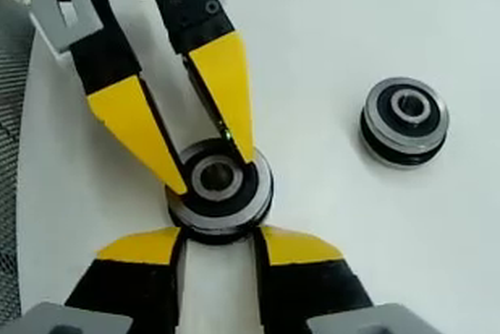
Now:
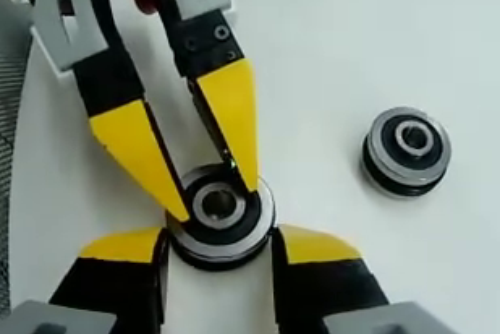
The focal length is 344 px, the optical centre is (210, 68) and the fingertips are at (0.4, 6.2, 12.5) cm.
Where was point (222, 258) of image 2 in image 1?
[221, 230]
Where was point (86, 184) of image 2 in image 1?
[91, 169]
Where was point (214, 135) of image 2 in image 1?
[209, 109]
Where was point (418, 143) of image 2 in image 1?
[415, 111]
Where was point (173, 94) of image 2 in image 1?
[172, 75]
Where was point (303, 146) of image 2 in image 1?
[300, 119]
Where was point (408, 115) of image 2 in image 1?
[404, 85]
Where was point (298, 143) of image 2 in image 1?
[295, 116]
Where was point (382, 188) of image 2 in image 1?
[381, 158]
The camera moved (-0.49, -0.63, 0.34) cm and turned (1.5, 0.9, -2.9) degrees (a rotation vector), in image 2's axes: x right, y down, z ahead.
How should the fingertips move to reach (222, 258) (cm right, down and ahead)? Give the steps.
In image 1: (221, 230)
Lens distortion: too large to triangulate
Depth by eye ≈ 10.9 cm
Right of the camera ≈ 0.4 cm
Down from the camera ≈ 6.7 cm
Offset = (right, down, depth) − fingertips = (0.4, 6.7, 10.9) − (0.4, 6.2, 12.5) = (0.0, 0.5, -1.6) cm
Between the fingers? yes
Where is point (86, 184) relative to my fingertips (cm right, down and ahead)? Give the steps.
In image 1: (91, 169)
Lens distortion: too large to triangulate
Depth by eye ≈ 15.1 cm
Right of the camera ≈ -6.0 cm
Down from the camera ≈ 5.5 cm
Offset = (right, down, depth) − fingertips = (-6.0, 5.5, 15.1) − (0.4, 6.2, 12.5) = (-6.4, -0.7, 2.6) cm
Between the fingers? no
